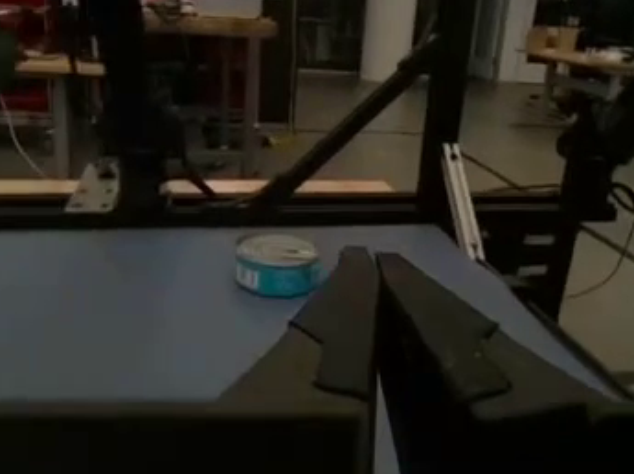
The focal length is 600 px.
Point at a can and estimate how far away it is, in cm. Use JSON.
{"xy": [276, 269], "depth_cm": 55.0}
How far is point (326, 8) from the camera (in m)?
5.161
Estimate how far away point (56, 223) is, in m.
0.667
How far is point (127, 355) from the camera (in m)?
0.450
